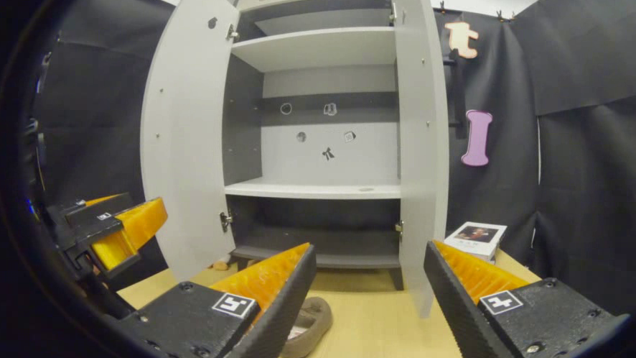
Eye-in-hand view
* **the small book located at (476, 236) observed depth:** 0.597m
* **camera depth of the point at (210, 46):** 0.465m
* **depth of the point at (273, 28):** 0.676m
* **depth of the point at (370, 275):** 0.630m
